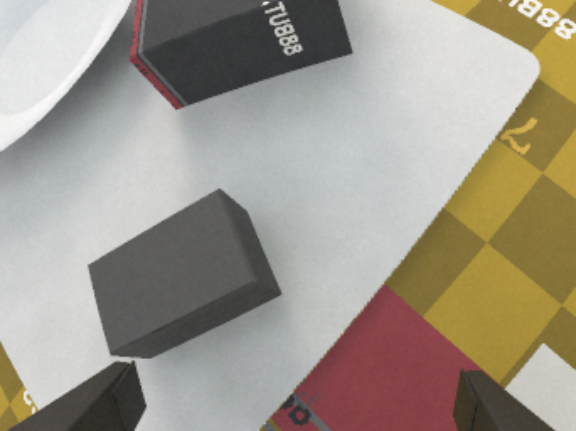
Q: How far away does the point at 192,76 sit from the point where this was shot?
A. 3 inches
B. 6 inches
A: B.
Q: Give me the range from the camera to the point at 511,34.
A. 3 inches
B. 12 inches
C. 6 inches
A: C.
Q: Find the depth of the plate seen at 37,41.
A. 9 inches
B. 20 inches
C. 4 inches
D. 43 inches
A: A.
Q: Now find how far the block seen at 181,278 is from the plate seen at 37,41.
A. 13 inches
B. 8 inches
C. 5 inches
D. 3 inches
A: B.
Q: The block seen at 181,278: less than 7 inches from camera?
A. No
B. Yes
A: B.
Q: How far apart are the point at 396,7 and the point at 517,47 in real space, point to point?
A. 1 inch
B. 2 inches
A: B.
